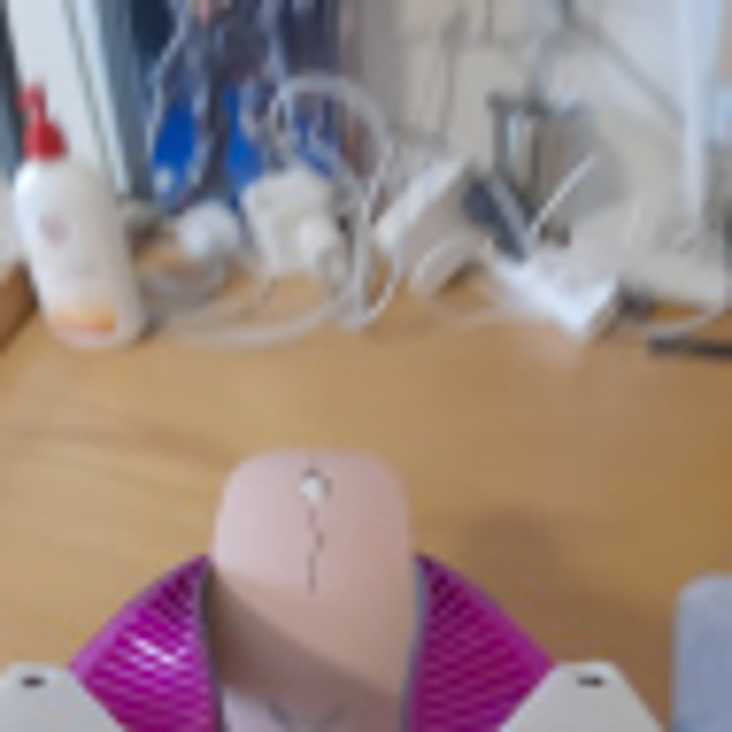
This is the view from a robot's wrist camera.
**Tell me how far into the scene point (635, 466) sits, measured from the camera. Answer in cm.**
Around 39.5 cm.

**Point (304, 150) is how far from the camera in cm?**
Around 55.5 cm.

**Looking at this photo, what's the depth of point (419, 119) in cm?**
Around 58.9 cm.

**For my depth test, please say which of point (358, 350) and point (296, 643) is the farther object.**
Point (358, 350).

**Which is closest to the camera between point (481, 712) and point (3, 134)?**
Point (481, 712).

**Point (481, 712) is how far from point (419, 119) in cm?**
Around 56.8 cm.

